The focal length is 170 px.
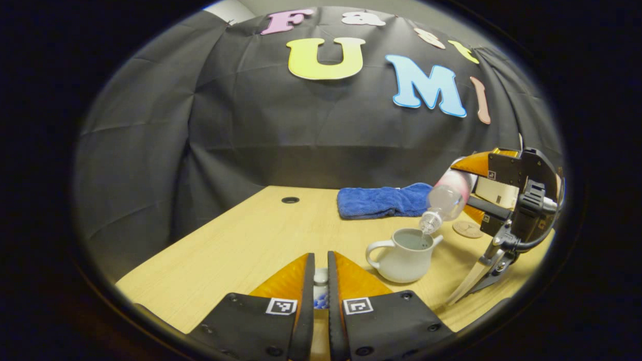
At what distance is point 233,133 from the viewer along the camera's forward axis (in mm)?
598

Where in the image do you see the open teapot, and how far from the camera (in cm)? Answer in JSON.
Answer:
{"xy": [404, 253], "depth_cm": 16.9}

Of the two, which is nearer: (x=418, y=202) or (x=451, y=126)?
(x=418, y=202)

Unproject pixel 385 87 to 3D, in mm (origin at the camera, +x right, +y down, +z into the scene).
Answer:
(263, -429, 533)

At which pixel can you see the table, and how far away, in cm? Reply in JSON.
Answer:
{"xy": [236, 246], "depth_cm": 25.4}

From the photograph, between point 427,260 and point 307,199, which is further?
point 307,199

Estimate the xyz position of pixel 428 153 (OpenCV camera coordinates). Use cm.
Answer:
(45.0, -12.9, 57.8)

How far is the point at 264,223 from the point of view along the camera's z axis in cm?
36.0

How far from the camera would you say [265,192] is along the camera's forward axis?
609mm

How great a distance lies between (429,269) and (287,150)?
1.994 feet

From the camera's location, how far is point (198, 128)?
1.873 ft

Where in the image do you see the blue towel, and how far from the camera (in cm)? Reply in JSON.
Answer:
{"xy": [384, 202], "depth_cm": 41.6}

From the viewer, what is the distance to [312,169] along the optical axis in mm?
648

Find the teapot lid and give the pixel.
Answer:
(320,276)

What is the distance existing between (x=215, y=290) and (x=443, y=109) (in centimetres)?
93.1

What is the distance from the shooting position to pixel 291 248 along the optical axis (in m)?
0.269

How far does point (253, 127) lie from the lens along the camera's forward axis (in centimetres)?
59.2

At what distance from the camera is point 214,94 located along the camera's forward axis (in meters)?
0.530

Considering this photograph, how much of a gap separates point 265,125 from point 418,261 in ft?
2.166

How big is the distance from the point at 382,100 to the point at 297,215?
57.1 cm

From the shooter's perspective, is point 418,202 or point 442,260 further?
point 418,202
